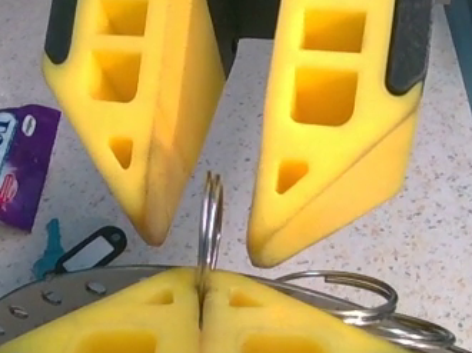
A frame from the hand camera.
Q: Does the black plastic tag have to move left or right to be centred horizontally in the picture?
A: right
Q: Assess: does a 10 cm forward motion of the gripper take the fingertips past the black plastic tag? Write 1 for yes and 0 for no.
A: 0
